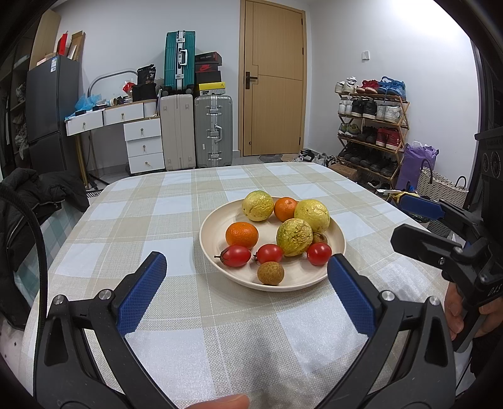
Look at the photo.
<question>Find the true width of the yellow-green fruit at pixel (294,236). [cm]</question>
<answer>5.0</answer>
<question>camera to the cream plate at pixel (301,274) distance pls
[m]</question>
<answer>0.235</answer>
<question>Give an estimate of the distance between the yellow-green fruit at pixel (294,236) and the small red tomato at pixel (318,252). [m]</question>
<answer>0.039</answer>
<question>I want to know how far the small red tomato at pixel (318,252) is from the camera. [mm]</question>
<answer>234</answer>
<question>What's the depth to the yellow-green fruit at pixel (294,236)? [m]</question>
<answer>0.247</answer>
